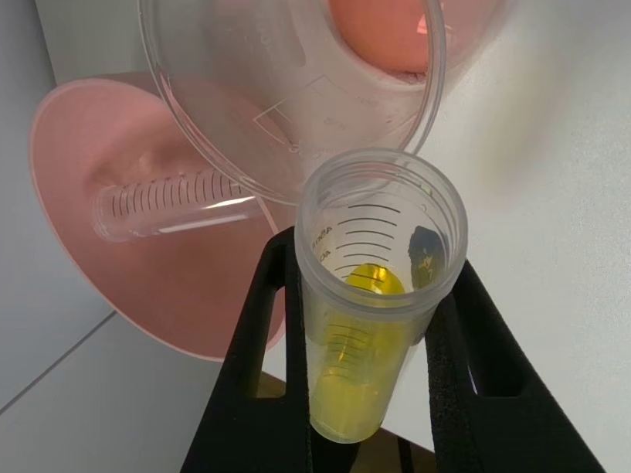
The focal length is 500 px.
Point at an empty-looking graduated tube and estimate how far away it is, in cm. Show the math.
Pixel: (157, 205)
Edge pixels: (170, 177), (179, 230)
Size in the image = √((179 − 170)² + (230 − 177)²) = 54 px
Physical size ≈ 2.7 cm
Depth = focal length × physical size ÷ size in the image = 500 × 2.7 ÷ 54 = 25.0 cm
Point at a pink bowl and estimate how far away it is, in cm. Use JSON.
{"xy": [171, 277], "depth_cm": 29.8}
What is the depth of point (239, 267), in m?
0.298
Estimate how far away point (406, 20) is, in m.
0.197
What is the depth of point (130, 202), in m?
0.262
